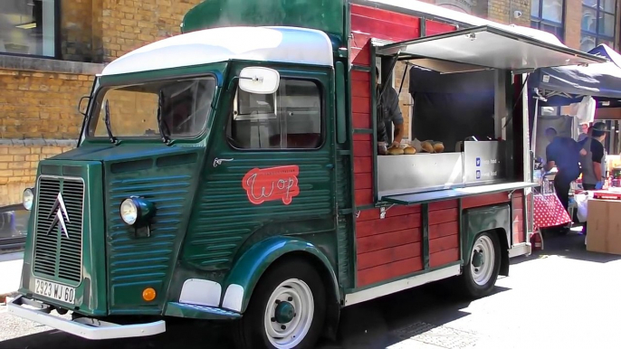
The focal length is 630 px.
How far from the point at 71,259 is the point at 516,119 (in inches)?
198

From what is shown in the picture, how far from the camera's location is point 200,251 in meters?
4.00

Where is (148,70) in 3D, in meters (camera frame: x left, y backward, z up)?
(1.16, -4.49, 0.74)

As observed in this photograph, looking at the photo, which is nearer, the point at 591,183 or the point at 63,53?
the point at 63,53

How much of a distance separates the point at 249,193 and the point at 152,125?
87 cm

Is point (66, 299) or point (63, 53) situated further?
point (63, 53)

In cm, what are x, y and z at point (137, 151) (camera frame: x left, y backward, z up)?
(112, -405, 15)

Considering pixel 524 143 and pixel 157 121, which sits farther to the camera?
pixel 524 143

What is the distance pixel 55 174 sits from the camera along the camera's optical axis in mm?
4137

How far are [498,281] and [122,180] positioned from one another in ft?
16.2

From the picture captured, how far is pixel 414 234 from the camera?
5.43 m

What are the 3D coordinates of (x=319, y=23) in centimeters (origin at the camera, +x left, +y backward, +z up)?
(-7, -477, 115)

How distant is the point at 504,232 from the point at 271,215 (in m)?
3.36

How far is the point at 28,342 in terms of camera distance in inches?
198

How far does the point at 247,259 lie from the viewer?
4090 millimetres

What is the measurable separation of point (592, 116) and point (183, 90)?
8758mm

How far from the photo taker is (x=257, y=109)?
4293mm

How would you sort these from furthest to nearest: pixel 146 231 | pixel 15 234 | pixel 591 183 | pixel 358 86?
pixel 591 183, pixel 15 234, pixel 358 86, pixel 146 231

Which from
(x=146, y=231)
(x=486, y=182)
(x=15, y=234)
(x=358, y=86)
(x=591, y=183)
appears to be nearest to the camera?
(x=146, y=231)

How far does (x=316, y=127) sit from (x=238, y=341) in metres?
1.60

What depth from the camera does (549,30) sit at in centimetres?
1805

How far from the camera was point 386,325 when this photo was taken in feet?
18.3

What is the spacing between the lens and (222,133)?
13.4 ft
